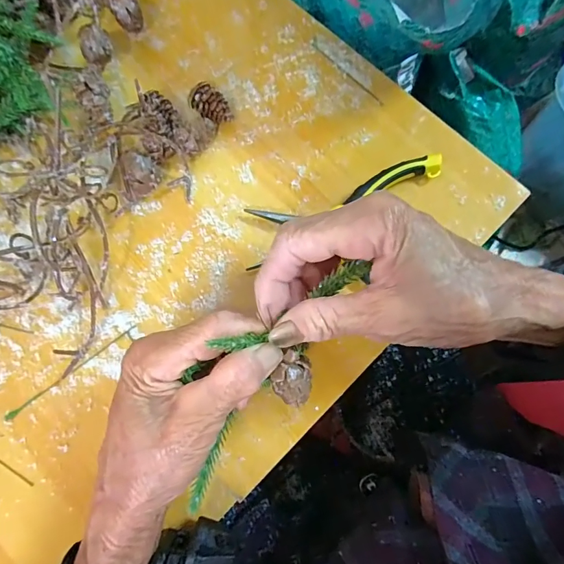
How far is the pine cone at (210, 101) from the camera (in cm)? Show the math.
Opposite edges: (193, 88), (230, 120)
Physical size ≈ 3.7 cm
Size in the image = √((230 − 193)² + (120 − 88)²) = 49 px
Focal length ≈ 410 px
Distance = focal length × physical size / size in the image = 410 × 3.7 / 49 = 31.0 cm
